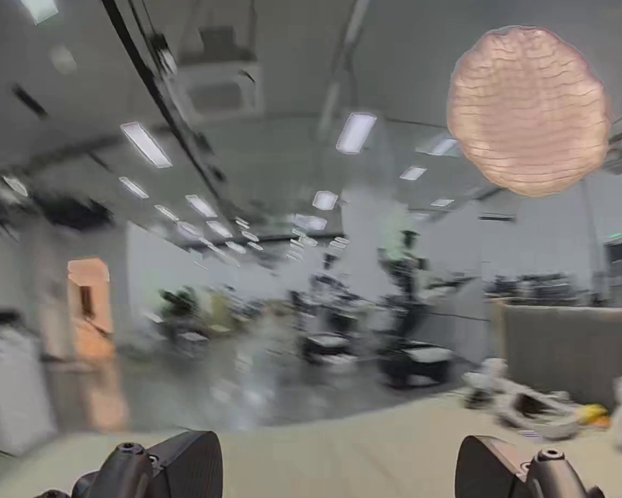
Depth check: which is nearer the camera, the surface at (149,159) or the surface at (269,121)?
The surface at (149,159).
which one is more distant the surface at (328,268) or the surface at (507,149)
The surface at (328,268).
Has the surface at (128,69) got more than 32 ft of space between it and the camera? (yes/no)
No.
